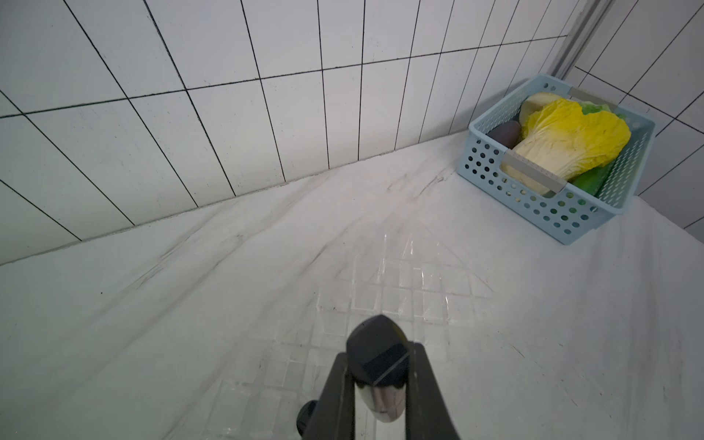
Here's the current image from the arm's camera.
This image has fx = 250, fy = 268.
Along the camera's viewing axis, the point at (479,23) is 14.5 in out.
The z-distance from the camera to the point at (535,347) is 10.4 in.
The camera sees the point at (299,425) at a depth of 8.0 in.
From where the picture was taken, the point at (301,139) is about 14.2 in away.
